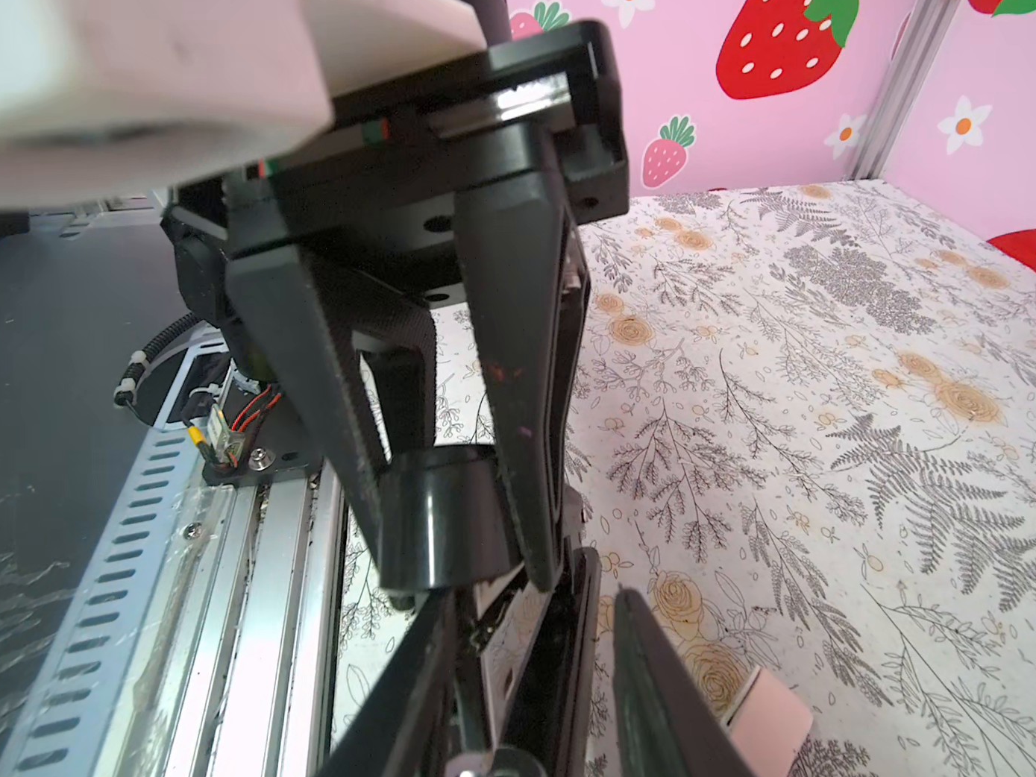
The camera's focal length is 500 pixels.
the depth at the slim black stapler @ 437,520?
96 mm
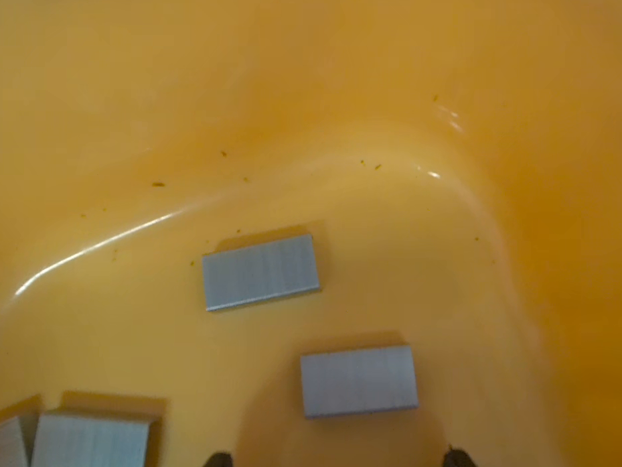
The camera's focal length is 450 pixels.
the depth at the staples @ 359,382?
98 mm
